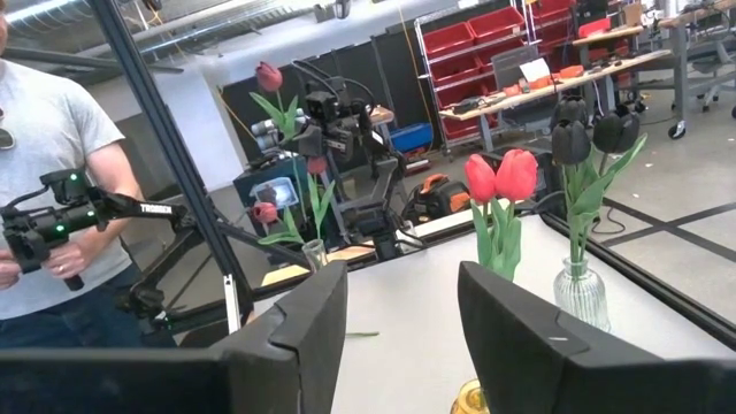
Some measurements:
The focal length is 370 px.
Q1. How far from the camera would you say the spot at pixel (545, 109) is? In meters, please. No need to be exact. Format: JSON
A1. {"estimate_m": 3.35}

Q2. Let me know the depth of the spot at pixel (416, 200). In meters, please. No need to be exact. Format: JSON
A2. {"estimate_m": 2.20}

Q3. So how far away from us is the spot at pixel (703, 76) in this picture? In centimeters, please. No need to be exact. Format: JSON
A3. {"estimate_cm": 335}

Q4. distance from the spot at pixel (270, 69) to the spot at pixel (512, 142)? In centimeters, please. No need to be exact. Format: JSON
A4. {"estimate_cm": 337}

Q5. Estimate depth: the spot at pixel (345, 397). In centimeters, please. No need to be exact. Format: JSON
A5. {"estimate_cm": 54}

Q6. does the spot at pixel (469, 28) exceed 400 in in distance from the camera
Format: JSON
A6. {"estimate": false}

